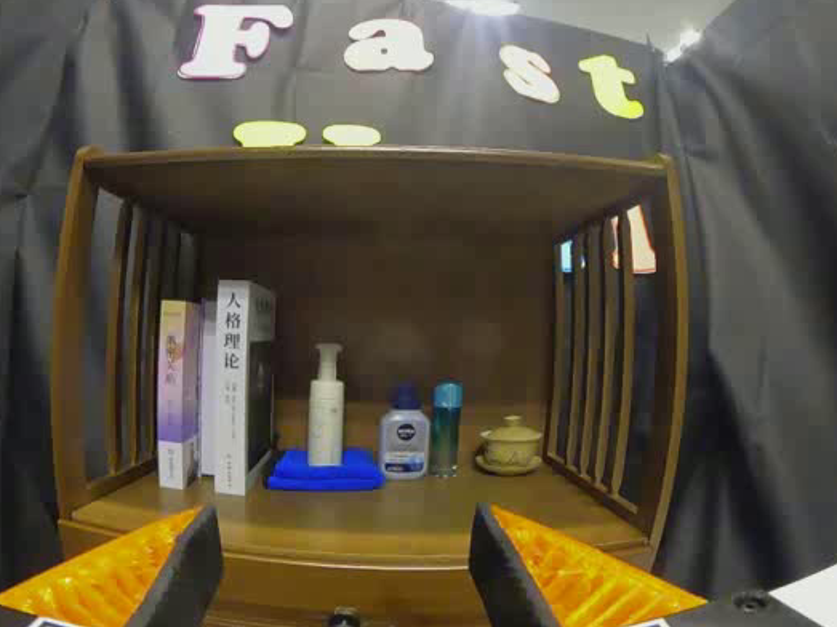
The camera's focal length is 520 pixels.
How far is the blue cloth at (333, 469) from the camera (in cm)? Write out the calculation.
Actual size ≈ 12.2 cm
Edges: (274, 469), (380, 469)
Size in pixels = 380 - 274 = 106 px
Depth = focal length × actual size / size in pixels = 520 × 12.2 / 106 = 59.8 cm
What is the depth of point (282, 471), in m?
0.567
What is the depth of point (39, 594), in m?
0.076
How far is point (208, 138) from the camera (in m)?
1.360
